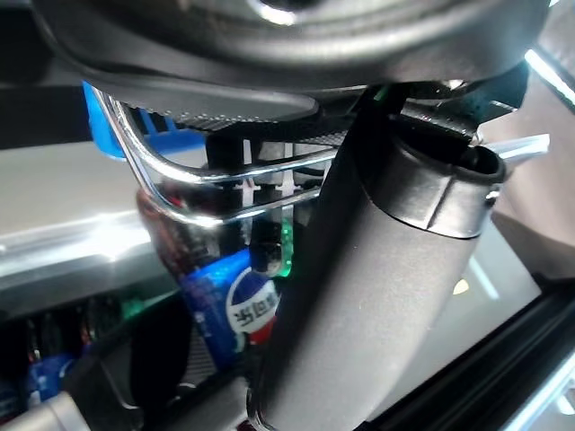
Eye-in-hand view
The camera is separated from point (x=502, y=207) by 39.8 in.
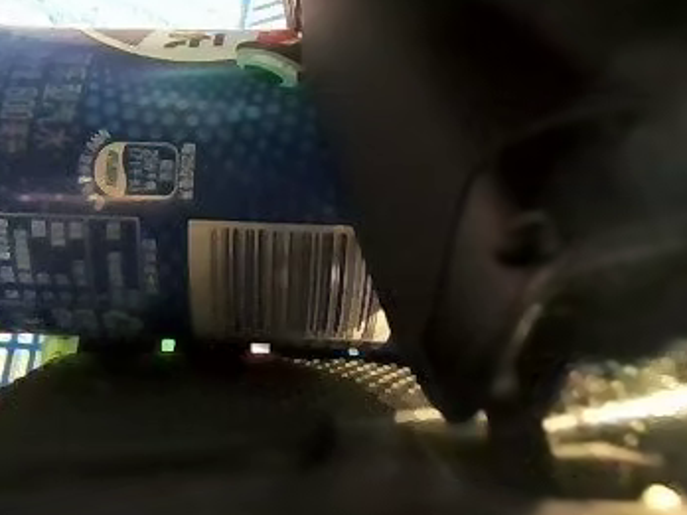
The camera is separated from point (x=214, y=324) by 2.9 in.
